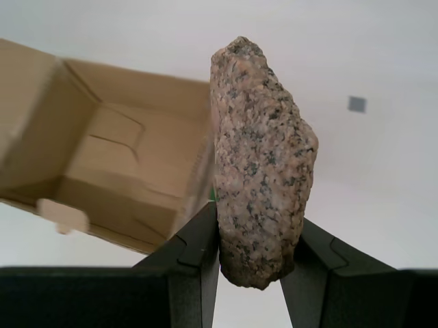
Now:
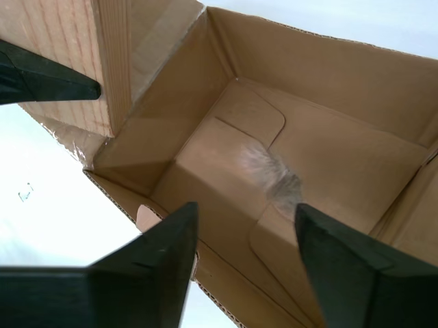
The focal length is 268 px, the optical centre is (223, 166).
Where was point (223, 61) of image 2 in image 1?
[85, 93]
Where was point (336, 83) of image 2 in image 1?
[161, 98]
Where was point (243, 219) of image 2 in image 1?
[125, 201]
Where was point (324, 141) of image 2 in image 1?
[168, 136]
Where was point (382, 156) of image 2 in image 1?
[203, 137]
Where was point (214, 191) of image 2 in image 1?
[100, 188]
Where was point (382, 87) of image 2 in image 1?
[183, 97]
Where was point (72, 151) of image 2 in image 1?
out of view
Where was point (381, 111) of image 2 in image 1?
[192, 110]
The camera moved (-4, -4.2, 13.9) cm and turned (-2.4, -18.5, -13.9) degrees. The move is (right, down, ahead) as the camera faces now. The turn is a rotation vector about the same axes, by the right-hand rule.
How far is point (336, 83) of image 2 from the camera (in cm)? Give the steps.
Match in image 1: (161, 98)
Lens distortion: small
Without the rotation = (161, 98) rotated by (2.4, 18.5, 13.9) degrees = (267, 84)
Parallax in x = 267 − 336 = -69 px
Pixels from centre = 267 − 223 = 44 px
Depth = (focal length × move right − pixels from centre × move ahead) / parallax = (268 × (-4) − 44 × 13.9) / (-69) = (-1072 − 611.6) / (-69) = -1683.6 / (-69) = 24.4 cm
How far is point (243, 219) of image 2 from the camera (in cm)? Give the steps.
Match in image 1: (125, 201)
Lens distortion: small
Without the rotation = (125, 201) rotated by (2.4, 18.5, 13.9) degrees = (211, 175)
Parallax in y = 175 − 219 = -44 px
Pixels from centre = 175 − 166 = 9 px
Depth = (focal length × move down − pixels from centre × move ahead) / parallax = (268 × (-4.2) − 9 × 13.9) / (-44) = (-1125.6 − 125.1) / (-44) = -1250.7 / (-44) = 28.4 cm
